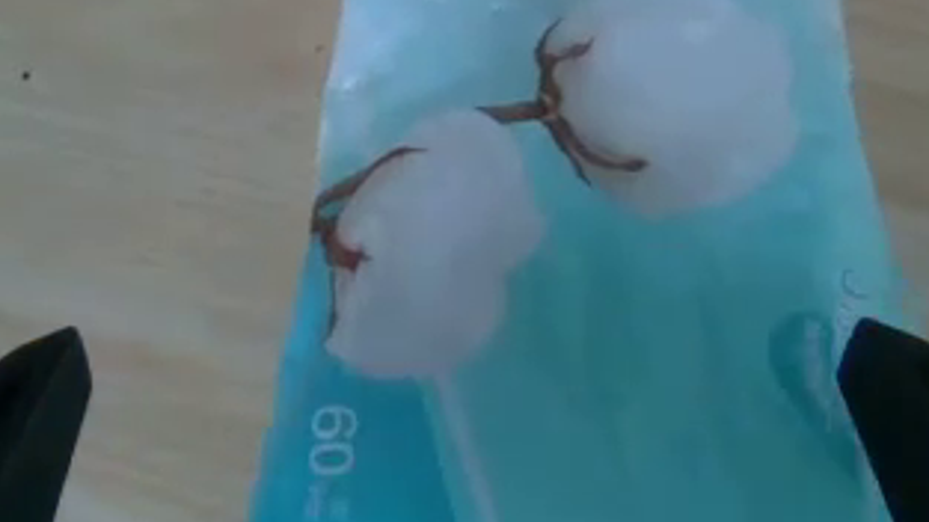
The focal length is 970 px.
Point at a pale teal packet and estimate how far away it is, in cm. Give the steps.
Position in the image: (571, 505)
Opposite edges: (298, 317), (897, 317)
Size in the image = 897 - 298 = 599 px
Actual size ≈ 9.3 cm
Depth = focal length · actual size / size in the image = 970 · 9.3 / 599 = 15.1 cm
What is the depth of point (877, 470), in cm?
11.2
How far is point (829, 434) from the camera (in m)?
0.134
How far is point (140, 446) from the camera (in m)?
0.210
